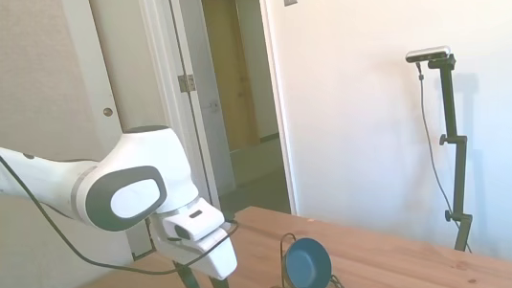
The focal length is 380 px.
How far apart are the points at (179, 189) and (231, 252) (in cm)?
12.9
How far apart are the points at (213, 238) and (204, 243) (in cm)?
1.7
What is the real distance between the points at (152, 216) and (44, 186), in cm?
15.5
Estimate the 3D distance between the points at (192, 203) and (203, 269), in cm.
11.3
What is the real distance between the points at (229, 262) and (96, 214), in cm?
20.8
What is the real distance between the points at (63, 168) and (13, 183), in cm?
6.7
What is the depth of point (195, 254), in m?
0.62
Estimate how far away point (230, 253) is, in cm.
60.7
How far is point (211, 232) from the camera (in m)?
0.60
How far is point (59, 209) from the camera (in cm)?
56.2
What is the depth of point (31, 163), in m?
0.53
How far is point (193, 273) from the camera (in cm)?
72.0
